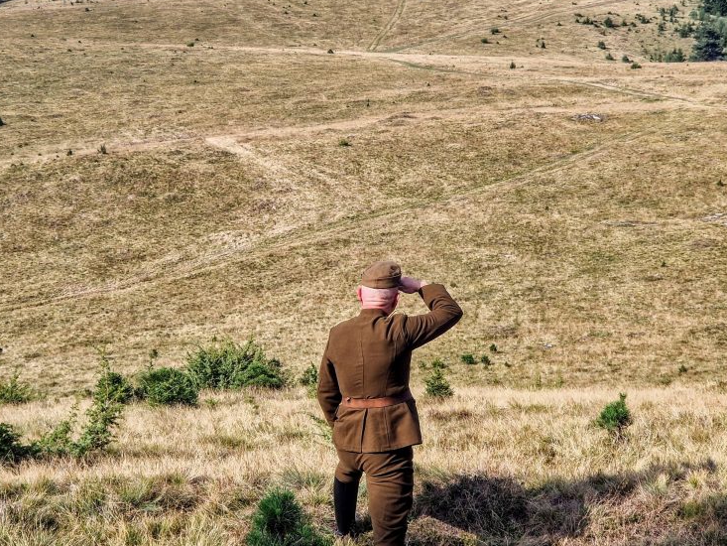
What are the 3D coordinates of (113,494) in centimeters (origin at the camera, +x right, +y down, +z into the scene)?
(-284, 251, 809)

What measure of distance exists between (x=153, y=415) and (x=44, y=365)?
13476 millimetres

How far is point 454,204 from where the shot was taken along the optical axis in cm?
4256

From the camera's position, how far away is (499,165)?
48171mm

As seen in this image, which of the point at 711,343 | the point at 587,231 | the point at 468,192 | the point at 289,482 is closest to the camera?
the point at 289,482

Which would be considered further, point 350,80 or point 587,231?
point 350,80

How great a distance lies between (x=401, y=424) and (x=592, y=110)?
56382 mm

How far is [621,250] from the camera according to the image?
112 feet

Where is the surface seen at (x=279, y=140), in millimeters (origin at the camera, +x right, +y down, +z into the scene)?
(-6549, -10321, 54141)

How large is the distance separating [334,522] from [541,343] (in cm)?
1926

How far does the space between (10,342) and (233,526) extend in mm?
25082

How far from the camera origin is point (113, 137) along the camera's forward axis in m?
54.2

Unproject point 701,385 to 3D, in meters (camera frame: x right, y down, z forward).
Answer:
(9.70, 3.22, 20.10)

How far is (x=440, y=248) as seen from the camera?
120 feet

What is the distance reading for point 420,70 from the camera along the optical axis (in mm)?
76229

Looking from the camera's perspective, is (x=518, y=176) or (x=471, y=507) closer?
(x=471, y=507)

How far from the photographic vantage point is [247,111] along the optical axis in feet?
201

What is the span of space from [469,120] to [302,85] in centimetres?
2057

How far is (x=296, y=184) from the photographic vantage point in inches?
1835

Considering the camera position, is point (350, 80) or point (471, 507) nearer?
point (471, 507)

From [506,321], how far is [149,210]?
24.6 m

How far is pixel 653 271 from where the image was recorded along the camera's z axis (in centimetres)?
3120

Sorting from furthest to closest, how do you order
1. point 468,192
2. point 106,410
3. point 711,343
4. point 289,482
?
point 468,192, point 711,343, point 106,410, point 289,482
